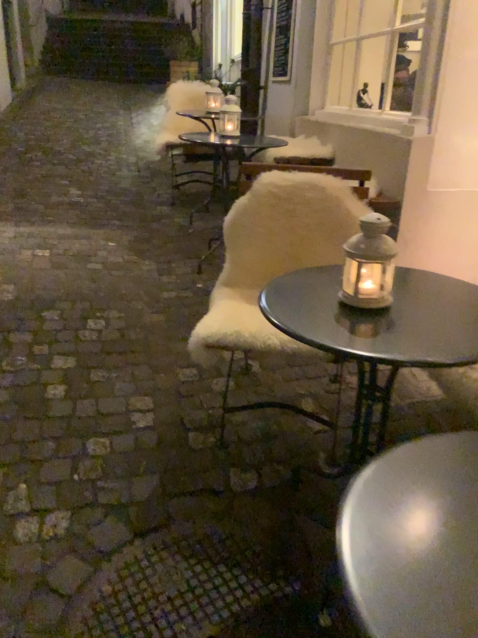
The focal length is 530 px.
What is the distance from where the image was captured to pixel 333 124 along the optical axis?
135 inches

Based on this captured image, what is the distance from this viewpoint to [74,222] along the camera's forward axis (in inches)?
148

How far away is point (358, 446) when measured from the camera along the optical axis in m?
1.50

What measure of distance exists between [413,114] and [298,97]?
6.09ft

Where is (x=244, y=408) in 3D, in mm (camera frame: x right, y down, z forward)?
(23, 372, 2043)

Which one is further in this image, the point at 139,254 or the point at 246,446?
the point at 139,254

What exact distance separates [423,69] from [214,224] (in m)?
1.79

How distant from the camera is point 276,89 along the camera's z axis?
4.44 meters

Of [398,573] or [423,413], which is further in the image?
[423,413]

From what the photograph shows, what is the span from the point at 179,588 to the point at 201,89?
3577 mm

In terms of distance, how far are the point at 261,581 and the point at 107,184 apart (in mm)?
3896

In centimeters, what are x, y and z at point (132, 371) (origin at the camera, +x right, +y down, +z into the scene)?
(-45, 25, 224)

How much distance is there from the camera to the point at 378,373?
1.78m

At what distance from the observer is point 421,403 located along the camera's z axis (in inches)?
75.6

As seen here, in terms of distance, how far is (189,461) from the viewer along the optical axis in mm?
1818

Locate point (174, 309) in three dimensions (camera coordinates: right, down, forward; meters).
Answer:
(-0.33, -0.02, 2.73)

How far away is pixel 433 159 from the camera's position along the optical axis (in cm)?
256

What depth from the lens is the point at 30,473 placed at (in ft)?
5.58

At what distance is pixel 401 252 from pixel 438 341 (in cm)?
177

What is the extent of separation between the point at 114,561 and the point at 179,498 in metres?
0.28

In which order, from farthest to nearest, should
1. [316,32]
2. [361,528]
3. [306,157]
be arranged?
[316,32] → [306,157] → [361,528]

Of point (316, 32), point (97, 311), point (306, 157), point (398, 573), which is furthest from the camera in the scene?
point (316, 32)

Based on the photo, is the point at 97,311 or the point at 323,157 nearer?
the point at 97,311
